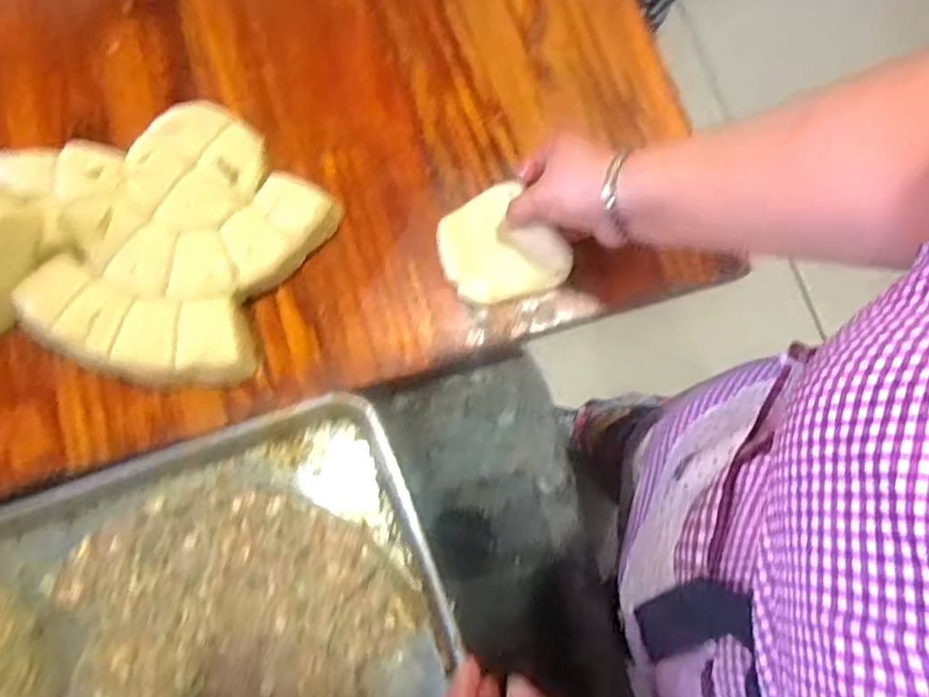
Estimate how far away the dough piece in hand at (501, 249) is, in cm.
58.0
